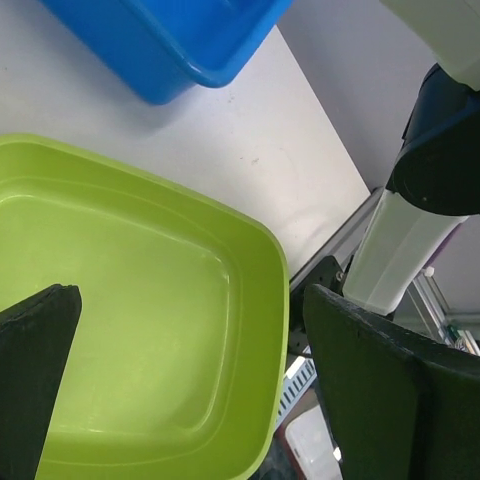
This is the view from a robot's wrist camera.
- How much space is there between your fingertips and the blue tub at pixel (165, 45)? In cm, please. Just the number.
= 30.0
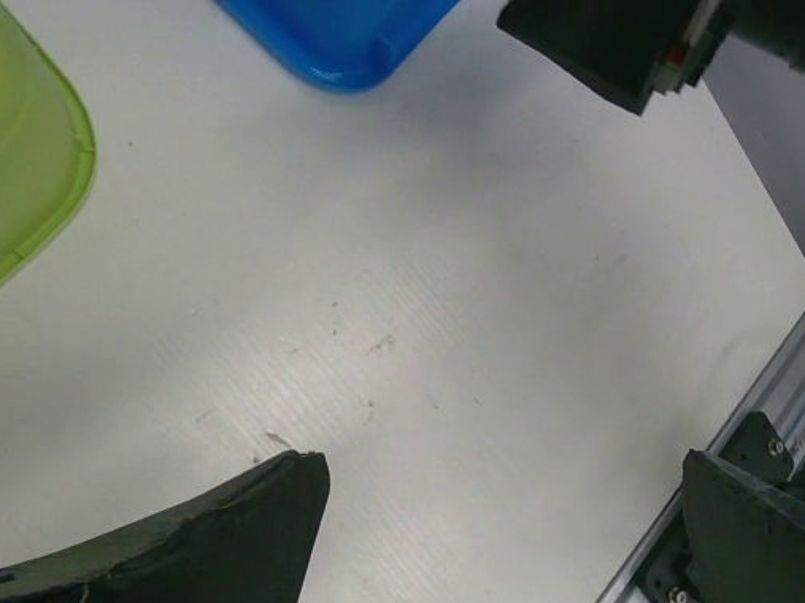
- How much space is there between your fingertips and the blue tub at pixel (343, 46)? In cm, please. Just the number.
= 33.9
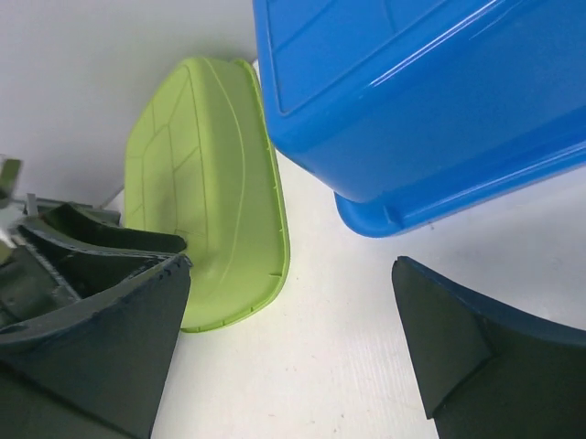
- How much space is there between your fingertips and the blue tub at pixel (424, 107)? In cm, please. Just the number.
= 10.4
